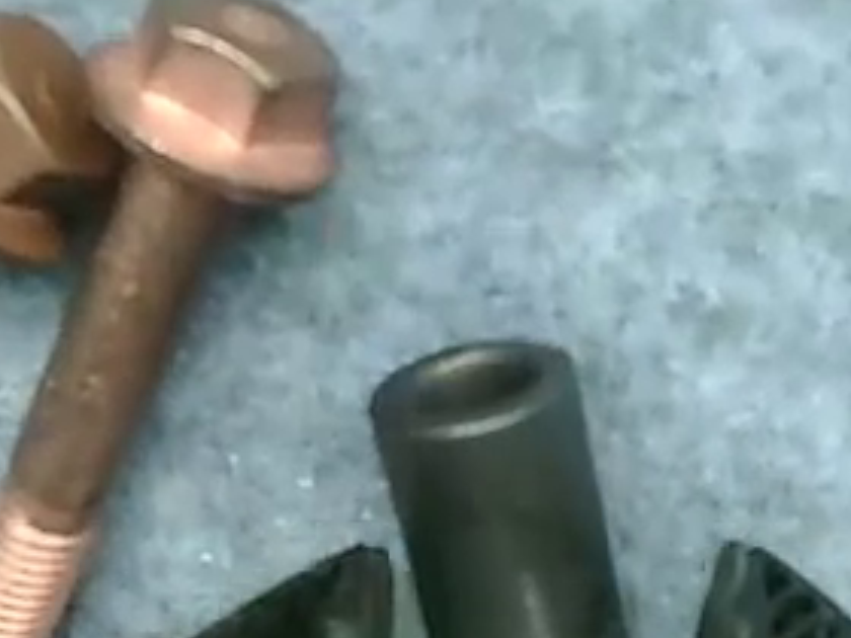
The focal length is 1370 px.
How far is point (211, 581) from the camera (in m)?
0.131
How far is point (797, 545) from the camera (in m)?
0.128
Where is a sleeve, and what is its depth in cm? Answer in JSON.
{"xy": [499, 551], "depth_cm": 10.8}
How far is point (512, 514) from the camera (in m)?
0.107
